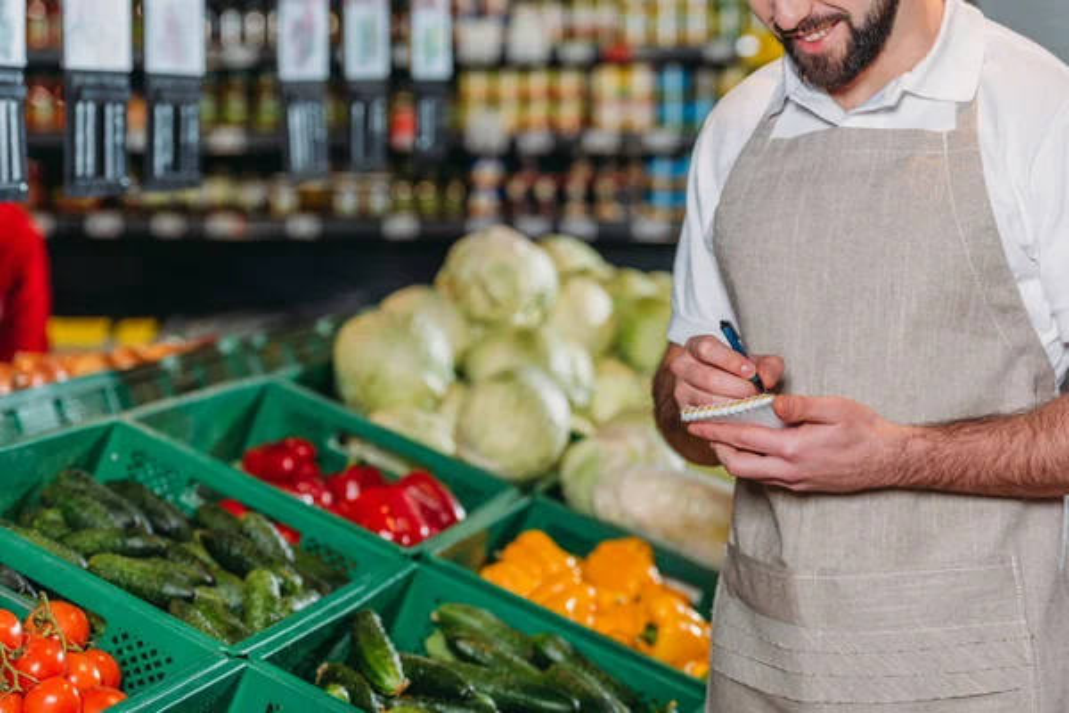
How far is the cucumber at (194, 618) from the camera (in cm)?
206.4
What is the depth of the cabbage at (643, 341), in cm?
383.2
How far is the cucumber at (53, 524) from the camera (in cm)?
227.9
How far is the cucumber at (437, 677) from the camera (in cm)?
216.4
